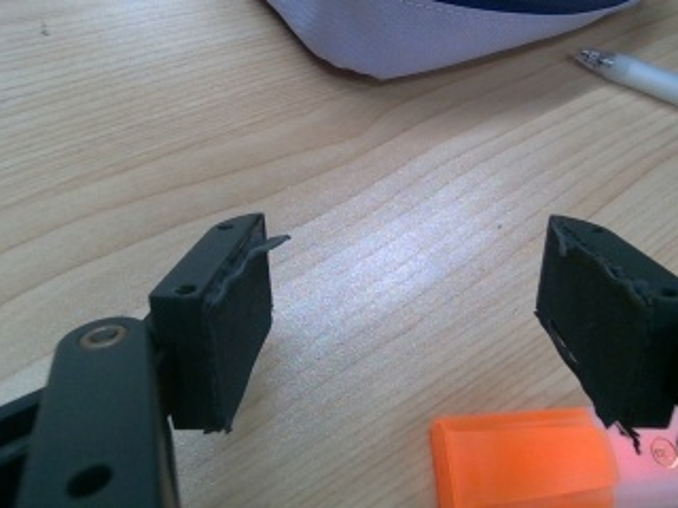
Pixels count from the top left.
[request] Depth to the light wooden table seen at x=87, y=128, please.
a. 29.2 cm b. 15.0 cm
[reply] b.
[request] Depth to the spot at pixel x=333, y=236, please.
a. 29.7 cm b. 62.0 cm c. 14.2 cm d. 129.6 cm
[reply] c.
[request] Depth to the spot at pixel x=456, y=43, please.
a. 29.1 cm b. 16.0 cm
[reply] b.
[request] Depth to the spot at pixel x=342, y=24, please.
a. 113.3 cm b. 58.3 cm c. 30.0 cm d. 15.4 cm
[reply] d.
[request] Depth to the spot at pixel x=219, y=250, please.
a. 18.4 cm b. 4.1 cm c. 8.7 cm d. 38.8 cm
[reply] c.
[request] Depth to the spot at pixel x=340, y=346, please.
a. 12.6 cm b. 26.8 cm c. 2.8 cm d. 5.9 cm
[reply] a.
